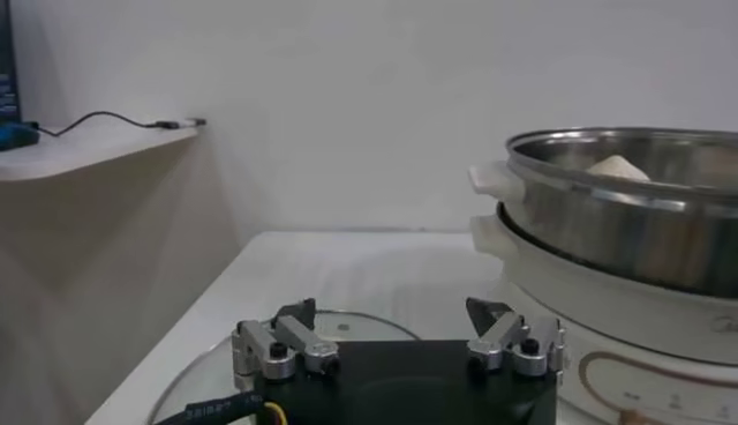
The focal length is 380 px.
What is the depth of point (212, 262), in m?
0.803
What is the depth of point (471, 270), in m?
0.589
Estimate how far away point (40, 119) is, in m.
0.723
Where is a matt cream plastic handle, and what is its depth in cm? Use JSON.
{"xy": [496, 181], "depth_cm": 35.1}
